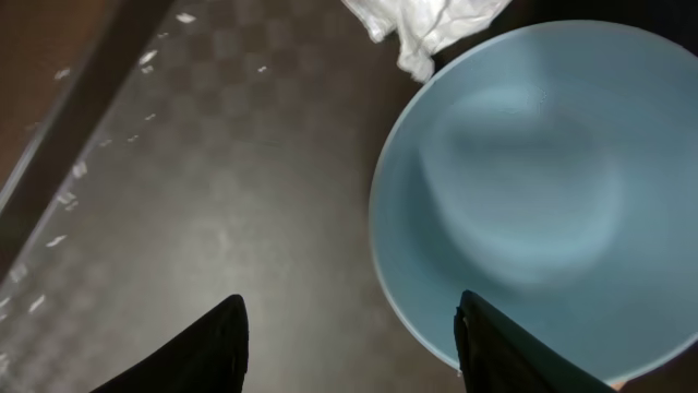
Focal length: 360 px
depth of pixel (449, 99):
150 mm.
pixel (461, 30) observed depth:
143 mm.
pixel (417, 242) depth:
156 mm.
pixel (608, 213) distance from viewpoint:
155 mm.
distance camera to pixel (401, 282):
146 mm.
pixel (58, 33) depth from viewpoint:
163 mm.
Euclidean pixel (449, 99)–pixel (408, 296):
84 mm.
